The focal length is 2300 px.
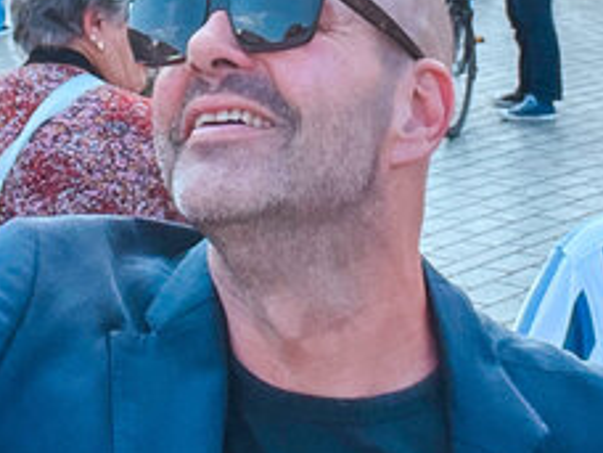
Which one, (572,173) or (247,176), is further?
(572,173)

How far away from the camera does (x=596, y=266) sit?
10.3 feet

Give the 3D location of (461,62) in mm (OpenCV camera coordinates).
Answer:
(869, -891, 12449)

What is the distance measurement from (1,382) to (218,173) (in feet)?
1.07

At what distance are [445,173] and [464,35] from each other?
5.09 feet

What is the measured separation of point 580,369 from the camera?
217 cm

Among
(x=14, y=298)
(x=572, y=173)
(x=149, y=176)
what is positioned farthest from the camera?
(x=572, y=173)

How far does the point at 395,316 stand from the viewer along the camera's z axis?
7.19 ft

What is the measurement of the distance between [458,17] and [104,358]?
10873mm

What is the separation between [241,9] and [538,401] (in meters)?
0.50

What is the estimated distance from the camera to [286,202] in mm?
2200

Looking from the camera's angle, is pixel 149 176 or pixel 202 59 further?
pixel 149 176

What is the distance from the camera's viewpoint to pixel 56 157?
4.03 meters

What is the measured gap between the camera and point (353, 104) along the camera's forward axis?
231 centimetres

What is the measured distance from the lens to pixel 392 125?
2344 millimetres

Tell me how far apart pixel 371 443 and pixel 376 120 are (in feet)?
1.31

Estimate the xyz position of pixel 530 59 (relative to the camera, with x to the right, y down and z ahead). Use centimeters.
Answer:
(126, -92, 1262)

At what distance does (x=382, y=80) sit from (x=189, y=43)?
8.2 inches

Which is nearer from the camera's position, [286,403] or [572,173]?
[286,403]

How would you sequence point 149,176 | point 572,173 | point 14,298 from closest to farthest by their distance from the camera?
point 14,298 → point 149,176 → point 572,173

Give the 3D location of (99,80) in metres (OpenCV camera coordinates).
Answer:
(-0.38, -0.27, 4.30)

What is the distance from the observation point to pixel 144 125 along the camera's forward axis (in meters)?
4.14

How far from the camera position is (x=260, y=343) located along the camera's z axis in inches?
83.8
